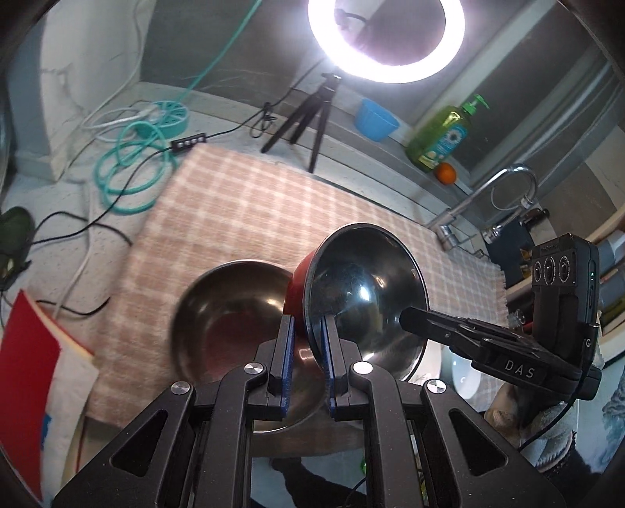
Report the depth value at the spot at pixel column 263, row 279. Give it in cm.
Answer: 20.9 centimeters
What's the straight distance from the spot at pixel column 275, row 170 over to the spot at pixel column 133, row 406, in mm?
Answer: 392 millimeters
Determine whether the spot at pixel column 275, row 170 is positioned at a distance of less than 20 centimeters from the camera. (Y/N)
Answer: N
